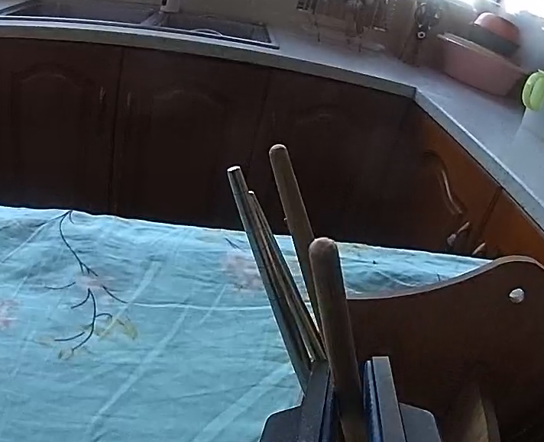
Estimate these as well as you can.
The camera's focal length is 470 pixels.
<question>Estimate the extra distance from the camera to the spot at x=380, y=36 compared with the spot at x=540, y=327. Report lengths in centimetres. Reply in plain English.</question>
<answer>123.7 centimetres, approximately.</answer>
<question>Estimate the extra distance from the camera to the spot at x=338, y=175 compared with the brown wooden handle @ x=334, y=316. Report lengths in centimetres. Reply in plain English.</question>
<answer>111.0 centimetres, approximately.</answer>
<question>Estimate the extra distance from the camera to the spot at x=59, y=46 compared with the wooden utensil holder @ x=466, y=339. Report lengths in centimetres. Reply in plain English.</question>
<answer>79.5 centimetres, approximately.</answer>
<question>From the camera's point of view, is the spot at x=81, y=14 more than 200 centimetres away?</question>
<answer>No.</answer>
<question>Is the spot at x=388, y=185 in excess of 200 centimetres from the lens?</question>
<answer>No.</answer>
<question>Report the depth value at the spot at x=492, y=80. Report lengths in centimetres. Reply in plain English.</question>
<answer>The spot at x=492, y=80 sits about 134.7 centimetres away.</answer>
